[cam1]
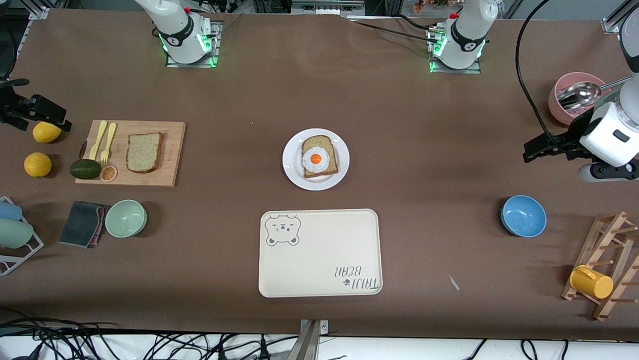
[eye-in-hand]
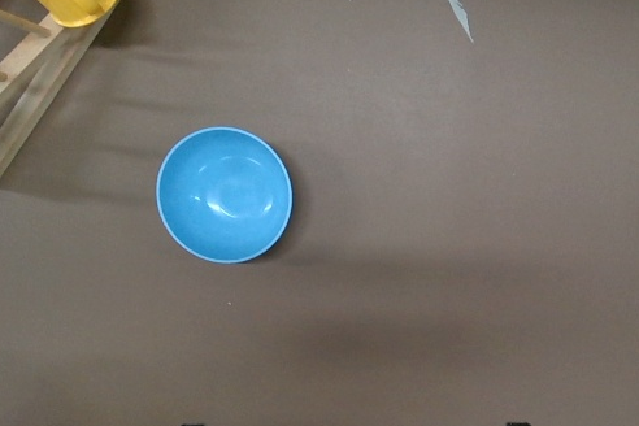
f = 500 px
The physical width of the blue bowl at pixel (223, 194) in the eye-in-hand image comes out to 5 inches.
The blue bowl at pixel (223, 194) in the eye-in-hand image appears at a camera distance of 21 inches.
